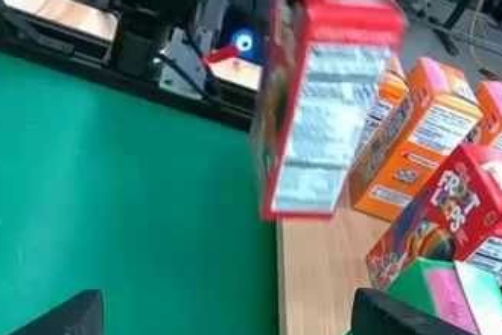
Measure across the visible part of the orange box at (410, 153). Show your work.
Actual size ~ 13.4 cm
Edges: (373, 215), (459, 72)
Apparent size = sqrt((459 - 373)**2 + (215 - 72)**2) = 167 px
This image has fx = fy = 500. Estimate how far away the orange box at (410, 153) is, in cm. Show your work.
Distance = focal length * actual size / apparent size = 500 * 13.4 / 167 = 40.1 cm
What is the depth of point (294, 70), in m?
0.222
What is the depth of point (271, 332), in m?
0.378
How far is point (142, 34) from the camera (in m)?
0.514
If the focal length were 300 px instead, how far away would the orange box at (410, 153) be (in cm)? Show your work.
Distance = focal length * actual size / apparent size = 300 * 13.4 / 167 = 24.1 cm
